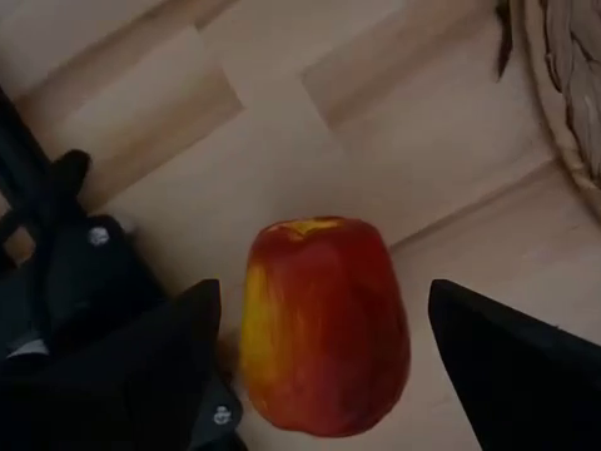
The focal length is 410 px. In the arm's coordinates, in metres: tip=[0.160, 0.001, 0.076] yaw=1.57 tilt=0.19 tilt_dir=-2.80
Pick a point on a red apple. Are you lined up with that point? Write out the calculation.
Red apple: pixel (322, 322)
Spot straight below the gripper: (331, 279)
Gap right in the image ≈ -0.003 m
Gap up in the image ≈ -0.013 m
Image right, in the arm's axes = (cos(yaw), sin(yaw)) = (cos(1.57), sin(1.57)) = (0.001, 1.000)
Image up, in the arm's axes = (-sin(yaw), cos(yaw)) = (-1.000, 0.001)
Move = gap right * image right + gap up * image up = -0.003 * (0.001, 1.000) + (-0.013) * (-1.000, 0.001) = (0.013, -0.003) m
Goal = tip + move = (0.160, 0.001) + (0.013, -0.003) = (0.173, -0.002) m
Distance to move = sqrt(0.013^2 + (-0.003)^2) = 0.013 m
Lined up (within 0.02 m)? 0.013 < 0.02, so yes
